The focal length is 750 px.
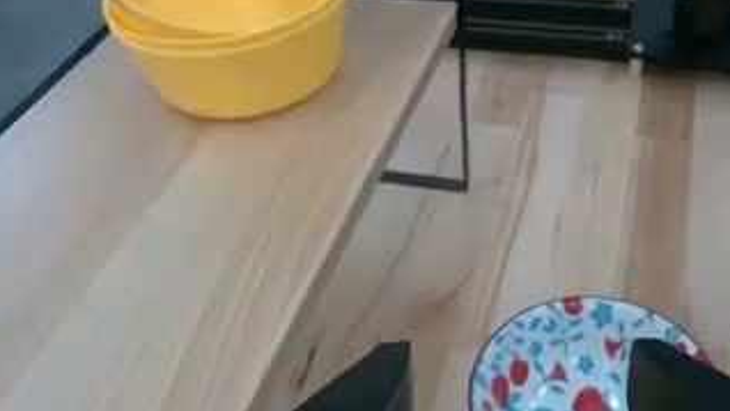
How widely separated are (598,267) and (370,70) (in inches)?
7.68

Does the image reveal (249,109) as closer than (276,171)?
No

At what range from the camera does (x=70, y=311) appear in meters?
0.302

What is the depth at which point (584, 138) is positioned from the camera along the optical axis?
562mm

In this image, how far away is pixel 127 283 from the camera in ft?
1.011

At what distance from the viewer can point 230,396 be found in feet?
0.853

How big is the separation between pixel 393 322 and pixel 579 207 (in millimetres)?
158

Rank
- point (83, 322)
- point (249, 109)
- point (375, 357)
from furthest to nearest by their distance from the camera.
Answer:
point (249, 109) → point (83, 322) → point (375, 357)

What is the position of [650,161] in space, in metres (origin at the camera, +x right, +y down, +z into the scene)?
(0.213, -0.033, 0.533)

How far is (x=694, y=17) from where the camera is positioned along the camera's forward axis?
23.00 inches

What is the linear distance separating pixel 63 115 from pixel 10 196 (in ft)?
0.199

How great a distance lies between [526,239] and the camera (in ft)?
1.622

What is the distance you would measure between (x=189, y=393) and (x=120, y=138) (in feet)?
0.544

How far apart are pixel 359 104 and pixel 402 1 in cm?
10.6

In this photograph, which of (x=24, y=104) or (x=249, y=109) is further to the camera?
(x=24, y=104)

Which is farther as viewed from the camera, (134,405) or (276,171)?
(276,171)

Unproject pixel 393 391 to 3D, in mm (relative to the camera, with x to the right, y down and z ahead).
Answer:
(4, 22, 86)

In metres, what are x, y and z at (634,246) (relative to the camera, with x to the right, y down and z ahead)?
(0.179, 0.027, 0.474)

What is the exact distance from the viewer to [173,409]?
26.0 cm

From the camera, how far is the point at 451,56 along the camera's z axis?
0.673m

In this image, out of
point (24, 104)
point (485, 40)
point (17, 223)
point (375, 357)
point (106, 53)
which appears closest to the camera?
point (375, 357)

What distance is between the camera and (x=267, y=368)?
26.8 cm

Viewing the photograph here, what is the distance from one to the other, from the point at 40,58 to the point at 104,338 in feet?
8.039
